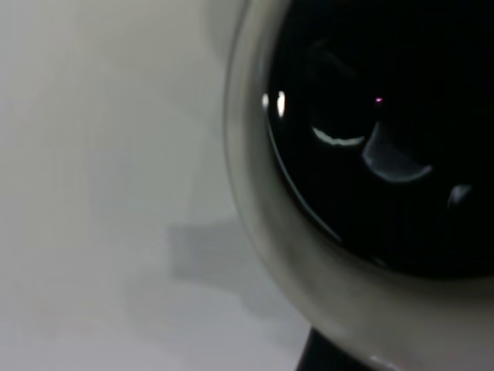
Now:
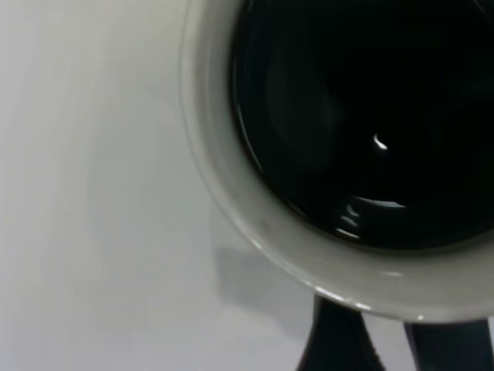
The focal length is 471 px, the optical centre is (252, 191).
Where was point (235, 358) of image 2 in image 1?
out of view
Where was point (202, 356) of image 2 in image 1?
out of view
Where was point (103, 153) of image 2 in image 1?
out of view
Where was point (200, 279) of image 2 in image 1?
out of view
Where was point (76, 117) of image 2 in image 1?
out of view
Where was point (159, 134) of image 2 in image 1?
out of view
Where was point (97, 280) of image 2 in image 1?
out of view
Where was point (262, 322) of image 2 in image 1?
out of view
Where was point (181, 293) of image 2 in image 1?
out of view
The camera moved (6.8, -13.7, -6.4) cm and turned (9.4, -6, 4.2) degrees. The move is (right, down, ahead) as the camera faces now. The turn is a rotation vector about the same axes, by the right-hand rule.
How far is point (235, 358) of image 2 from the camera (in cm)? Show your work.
Same point in image 1: out of view, so can't triangulate
Estimated depth ≈ 20.6 cm
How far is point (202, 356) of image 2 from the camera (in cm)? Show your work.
Same point in image 1: out of view, so can't triangulate
Estimated depth ≈ 20.9 cm
